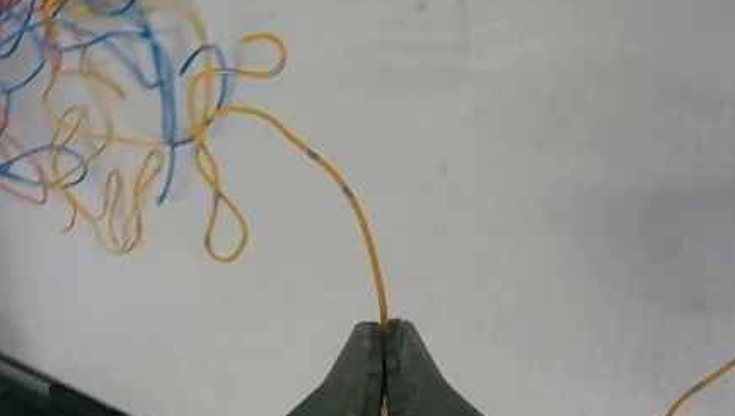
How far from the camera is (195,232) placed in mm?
379

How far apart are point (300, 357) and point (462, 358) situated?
3.57 inches

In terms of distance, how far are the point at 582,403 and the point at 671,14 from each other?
136mm

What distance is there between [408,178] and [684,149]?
4.16 inches

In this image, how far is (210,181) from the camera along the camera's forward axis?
0.36 m

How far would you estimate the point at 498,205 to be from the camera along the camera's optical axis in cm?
26.8

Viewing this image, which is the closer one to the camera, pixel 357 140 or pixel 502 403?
pixel 502 403

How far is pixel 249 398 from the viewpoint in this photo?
377mm

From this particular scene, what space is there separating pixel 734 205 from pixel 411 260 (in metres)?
0.12

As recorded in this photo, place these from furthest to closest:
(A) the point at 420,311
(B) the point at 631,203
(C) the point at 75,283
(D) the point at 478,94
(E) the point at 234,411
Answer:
(C) the point at 75,283 → (E) the point at 234,411 → (A) the point at 420,311 → (D) the point at 478,94 → (B) the point at 631,203

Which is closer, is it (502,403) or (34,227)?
(502,403)

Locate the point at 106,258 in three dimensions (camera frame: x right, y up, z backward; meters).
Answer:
(-0.153, -0.029, -0.433)

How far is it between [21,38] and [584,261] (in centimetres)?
36.0

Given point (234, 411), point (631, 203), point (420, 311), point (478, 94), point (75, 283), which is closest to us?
point (631, 203)

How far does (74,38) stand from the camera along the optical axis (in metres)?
0.41

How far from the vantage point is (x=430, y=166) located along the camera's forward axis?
283 millimetres

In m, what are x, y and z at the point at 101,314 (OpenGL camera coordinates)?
(-0.162, -0.064, -0.448)

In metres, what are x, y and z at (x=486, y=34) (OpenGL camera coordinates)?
(0.042, 0.061, -0.259)

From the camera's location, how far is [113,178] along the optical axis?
41.3cm

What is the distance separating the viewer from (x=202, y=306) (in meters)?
0.39

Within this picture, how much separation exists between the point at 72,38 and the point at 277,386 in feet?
0.73

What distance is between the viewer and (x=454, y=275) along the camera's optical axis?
0.28 metres

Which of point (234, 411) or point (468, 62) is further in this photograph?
point (234, 411)
